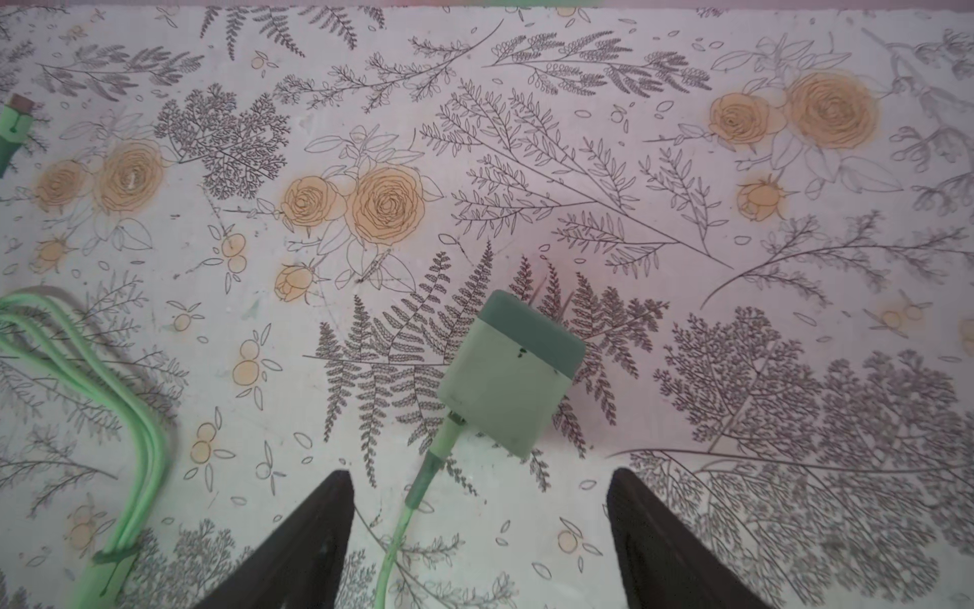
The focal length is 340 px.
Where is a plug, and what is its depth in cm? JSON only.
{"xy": [505, 383], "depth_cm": 12.2}
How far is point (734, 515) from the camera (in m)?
0.131
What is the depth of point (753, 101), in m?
0.164
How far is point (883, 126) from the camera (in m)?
0.157
